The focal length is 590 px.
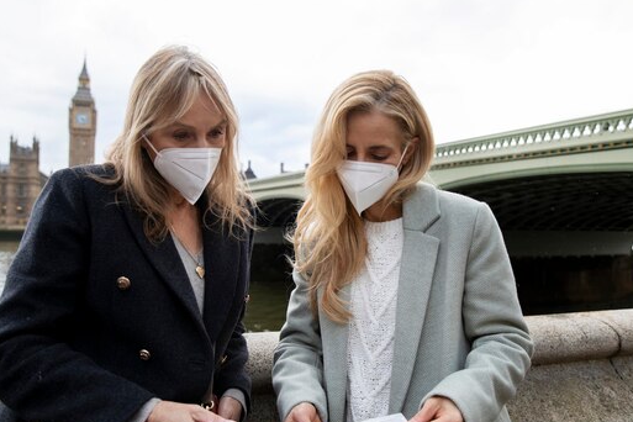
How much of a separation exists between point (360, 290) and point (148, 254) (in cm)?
52

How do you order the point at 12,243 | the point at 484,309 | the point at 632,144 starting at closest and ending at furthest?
1. the point at 484,309
2. the point at 632,144
3. the point at 12,243

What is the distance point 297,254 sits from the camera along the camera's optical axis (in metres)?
1.63

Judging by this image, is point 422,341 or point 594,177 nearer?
point 422,341

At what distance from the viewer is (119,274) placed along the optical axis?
1.28 metres

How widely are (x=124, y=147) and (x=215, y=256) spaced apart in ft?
1.09

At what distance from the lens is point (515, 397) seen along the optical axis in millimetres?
2063

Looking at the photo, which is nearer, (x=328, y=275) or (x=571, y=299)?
(x=328, y=275)

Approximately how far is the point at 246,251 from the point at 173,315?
33 cm

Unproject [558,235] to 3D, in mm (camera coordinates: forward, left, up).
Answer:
(24553, -10170, -1010)

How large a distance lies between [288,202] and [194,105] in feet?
80.3

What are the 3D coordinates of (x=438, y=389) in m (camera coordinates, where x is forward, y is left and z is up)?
(1.22, -0.25, -0.37)

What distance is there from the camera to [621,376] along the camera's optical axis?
2.26 m

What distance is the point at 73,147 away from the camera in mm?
78670

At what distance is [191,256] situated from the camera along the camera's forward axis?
56.4 inches

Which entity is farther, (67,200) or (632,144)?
(632,144)

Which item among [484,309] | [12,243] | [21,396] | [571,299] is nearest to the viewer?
[21,396]

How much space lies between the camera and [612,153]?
42.6 feet

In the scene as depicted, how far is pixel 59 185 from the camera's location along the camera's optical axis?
1.30 meters

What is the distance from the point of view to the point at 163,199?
1.42 m

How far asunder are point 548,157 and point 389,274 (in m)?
14.2

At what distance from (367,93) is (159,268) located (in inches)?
25.0

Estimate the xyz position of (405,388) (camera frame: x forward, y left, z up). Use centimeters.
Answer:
(135, -20, -41)
